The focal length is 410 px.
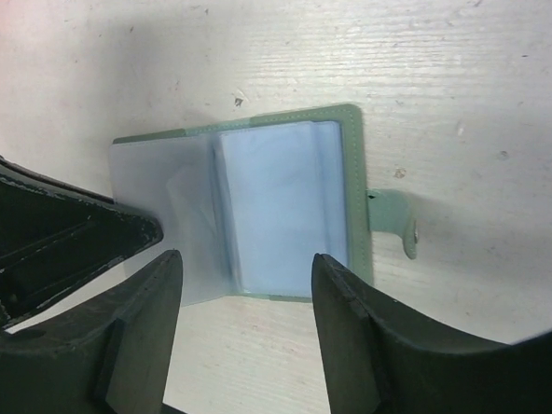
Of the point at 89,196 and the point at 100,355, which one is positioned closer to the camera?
the point at 100,355

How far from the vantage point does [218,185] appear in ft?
0.773

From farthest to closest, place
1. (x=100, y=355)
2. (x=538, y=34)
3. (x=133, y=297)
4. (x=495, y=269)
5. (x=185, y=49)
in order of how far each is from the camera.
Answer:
(x=185, y=49), (x=495, y=269), (x=538, y=34), (x=133, y=297), (x=100, y=355)

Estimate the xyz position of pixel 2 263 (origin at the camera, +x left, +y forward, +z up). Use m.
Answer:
(0.117, 0.165, -0.024)

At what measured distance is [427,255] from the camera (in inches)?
7.93

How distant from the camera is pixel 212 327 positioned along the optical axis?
0.867 feet

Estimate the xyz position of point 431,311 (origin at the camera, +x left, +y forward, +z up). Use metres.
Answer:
(-0.077, 0.206, -0.053)

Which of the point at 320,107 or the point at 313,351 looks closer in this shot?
the point at 320,107

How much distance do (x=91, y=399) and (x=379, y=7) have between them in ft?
0.625

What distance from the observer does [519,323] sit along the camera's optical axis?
0.627 ft

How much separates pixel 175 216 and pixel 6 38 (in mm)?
203

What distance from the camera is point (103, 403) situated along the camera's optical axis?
0.225 feet

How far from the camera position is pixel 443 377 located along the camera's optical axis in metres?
0.050

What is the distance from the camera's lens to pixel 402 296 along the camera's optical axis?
211 mm

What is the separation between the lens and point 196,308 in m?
0.267

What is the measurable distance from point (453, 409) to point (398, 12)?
6.95 inches

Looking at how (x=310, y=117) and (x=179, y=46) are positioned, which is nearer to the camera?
(x=310, y=117)

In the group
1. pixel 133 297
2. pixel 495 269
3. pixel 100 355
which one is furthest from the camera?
pixel 495 269

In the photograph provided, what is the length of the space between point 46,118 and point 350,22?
8.85 inches

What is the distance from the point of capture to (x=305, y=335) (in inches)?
9.36

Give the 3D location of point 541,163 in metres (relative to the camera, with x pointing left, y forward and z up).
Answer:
(-0.111, 0.176, 0.018)

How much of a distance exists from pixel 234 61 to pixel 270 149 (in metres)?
0.053

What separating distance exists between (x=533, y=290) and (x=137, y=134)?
0.232m
